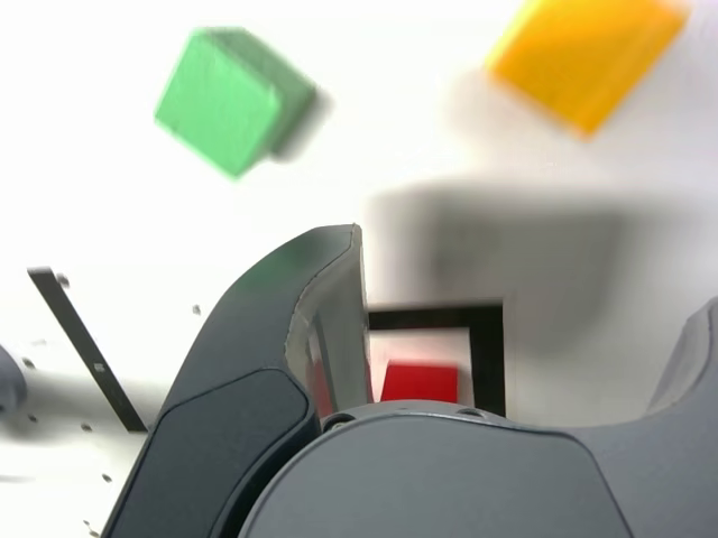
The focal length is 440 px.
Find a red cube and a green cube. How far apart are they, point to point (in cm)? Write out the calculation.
Red cube: at (421, 382), depth: about 24.3 cm
Green cube: at (230, 100), depth: about 15.8 cm
Difference in the image plane: about 14.9 cm
Depth difference = 24.3 - 15.8 = 8.5 cm
Total distance = sqrt(difference in the image plane^2 + depth difference^2) = sqrt(14.9^2 + 8.5^2) = 17.2 cm
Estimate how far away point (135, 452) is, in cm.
35.8
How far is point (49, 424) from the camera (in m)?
0.361
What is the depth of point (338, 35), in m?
0.177
